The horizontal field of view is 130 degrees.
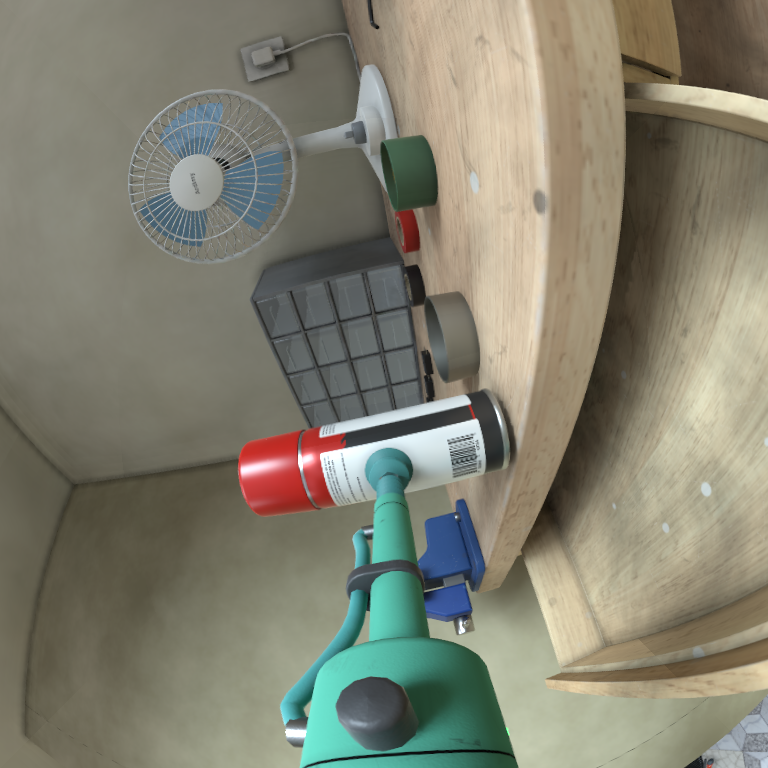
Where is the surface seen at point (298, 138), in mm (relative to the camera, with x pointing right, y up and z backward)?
(-122, 349, -383)

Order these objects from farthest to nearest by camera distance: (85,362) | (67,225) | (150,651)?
(85,362)
(150,651)
(67,225)

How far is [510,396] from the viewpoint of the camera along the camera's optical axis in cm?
22.1

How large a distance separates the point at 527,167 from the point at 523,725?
90.6 cm

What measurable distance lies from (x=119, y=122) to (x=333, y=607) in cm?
124.2

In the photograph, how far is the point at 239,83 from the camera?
0.435m

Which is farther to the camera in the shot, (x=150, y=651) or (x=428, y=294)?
(x=150, y=651)

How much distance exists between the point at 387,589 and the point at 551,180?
0.539ft

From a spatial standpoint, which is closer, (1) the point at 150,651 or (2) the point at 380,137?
(2) the point at 380,137

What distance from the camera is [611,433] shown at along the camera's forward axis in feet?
1.068

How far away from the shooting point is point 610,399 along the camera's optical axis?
12.55 inches

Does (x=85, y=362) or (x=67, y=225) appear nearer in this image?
(x=67, y=225)

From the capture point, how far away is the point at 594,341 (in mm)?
170

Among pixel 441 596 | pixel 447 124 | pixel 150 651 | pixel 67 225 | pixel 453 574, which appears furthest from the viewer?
pixel 150 651

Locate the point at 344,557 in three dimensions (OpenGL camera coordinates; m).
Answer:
(-0.105, -0.460, -0.813)

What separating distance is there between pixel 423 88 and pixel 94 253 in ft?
2.800

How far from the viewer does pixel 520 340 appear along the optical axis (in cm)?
18.4

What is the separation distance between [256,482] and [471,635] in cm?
69.5

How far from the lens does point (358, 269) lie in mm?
592

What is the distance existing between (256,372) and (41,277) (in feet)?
2.430

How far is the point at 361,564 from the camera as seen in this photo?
0.119m

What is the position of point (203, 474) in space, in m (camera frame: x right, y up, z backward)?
(-0.667, -0.334, -1.098)

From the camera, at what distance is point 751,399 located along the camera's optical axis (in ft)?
0.430
